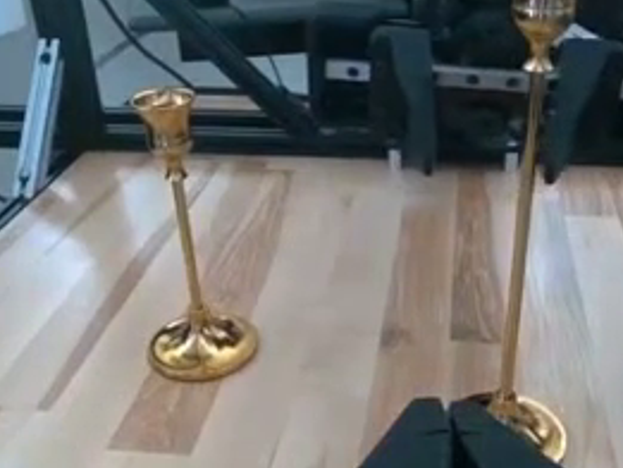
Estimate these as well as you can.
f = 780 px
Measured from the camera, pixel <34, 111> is 698mm away.
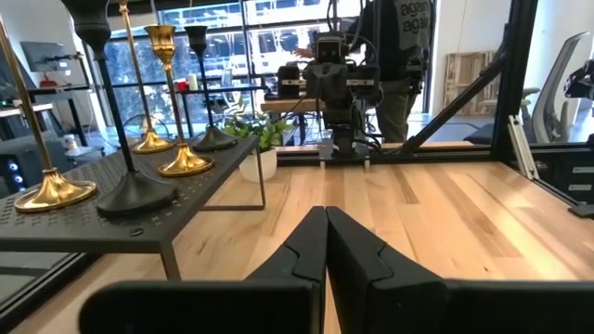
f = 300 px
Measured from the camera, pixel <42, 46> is 3485mm away.
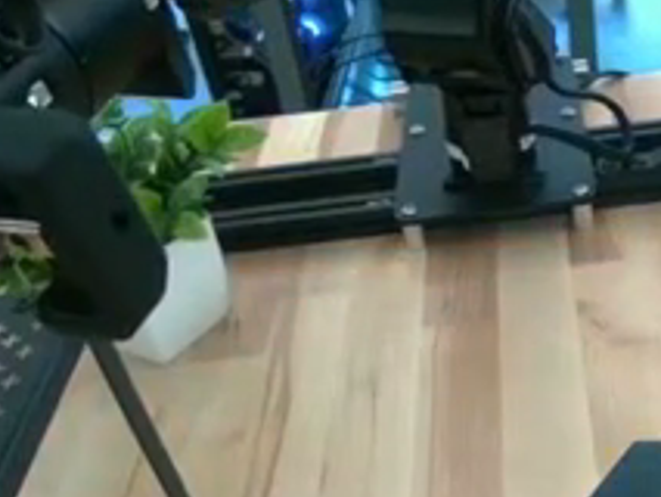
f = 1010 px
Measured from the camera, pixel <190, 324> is 617mm away.
